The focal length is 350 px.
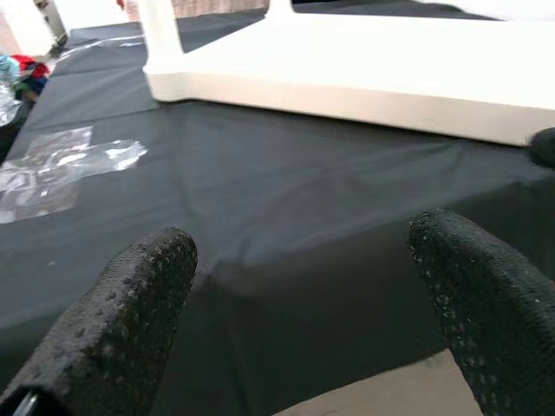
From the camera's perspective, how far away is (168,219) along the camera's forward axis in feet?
0.780

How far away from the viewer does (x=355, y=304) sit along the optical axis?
215 millimetres

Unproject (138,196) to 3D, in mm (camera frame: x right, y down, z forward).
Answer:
(-105, -6, 261)

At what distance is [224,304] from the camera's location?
19.4 cm

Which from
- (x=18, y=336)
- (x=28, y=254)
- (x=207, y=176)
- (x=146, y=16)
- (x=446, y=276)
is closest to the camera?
(x=446, y=276)

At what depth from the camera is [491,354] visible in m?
0.068

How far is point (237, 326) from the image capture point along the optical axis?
0.198 meters

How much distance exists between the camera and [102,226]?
23.6cm

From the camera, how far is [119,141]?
13.08 inches

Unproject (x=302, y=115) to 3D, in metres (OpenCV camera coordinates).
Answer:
(0.022, -0.089, 0.354)

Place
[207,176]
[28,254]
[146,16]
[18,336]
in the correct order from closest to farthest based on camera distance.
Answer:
[18,336] → [28,254] → [207,176] → [146,16]

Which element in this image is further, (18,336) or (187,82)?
(187,82)

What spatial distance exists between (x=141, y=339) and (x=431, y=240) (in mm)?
70

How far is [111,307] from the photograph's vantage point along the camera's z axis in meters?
0.061

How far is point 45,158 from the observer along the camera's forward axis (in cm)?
31.3

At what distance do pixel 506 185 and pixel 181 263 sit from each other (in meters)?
0.245

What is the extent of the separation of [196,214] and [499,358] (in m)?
0.202

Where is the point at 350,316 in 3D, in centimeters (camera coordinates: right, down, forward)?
(4.3, 6.9, 21.7)

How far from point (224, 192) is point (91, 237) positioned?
9.1cm

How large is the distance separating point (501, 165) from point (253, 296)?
0.695ft

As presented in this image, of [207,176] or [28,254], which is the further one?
[207,176]

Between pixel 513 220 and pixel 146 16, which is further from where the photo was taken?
pixel 146 16

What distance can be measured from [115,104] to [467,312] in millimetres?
423
